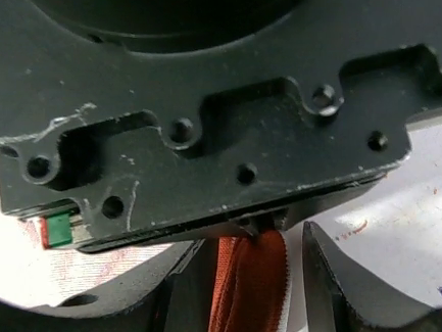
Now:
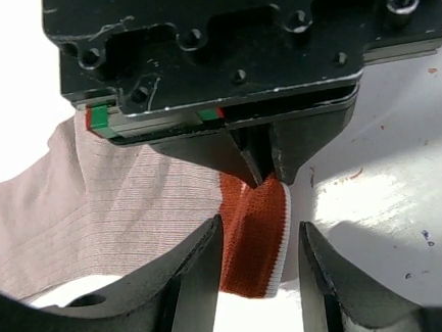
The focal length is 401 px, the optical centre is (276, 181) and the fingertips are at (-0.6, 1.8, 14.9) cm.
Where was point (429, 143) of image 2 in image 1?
[438, 192]
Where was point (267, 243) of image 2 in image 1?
[268, 305]
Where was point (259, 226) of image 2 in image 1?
[258, 284]
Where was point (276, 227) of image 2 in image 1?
[276, 285]
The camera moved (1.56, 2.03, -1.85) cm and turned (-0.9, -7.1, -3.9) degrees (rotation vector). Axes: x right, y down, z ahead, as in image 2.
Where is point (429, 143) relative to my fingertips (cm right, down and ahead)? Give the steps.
Match in image 1: (438, 192)
Lens distortion: small
Without the rotation = (438, 192) rotated by (0.9, 7.1, 3.9) degrees = (498, 200)
Shift in x = 498 - 429 = 69 px
Pixels from centre = 498 - 276 = 222 px
Depth = (focal length * move right - pixels from centre * move ahead) / shift = (401 * 1.56 - 222 * (-1.85)) / 69 = (625.56 - (-410.7)) / 69 = 1036.26 / 69 = 15.0 cm
Right of the camera = (x - centre x) * depth / focal length = (429 - 276) * 15.0 / 401 = 5.7 cm
Down from the camera = (y - centre y) * depth / focal length = (143 - 181) * 15.0 / 401 = -1.4 cm
Offset = (right, down, depth) - fingertips = (5.7, -1.4, 15.0) - (-0.6, 1.8, 14.9) = (6.3, -3.2, 0.1) cm
Between the fingers? no
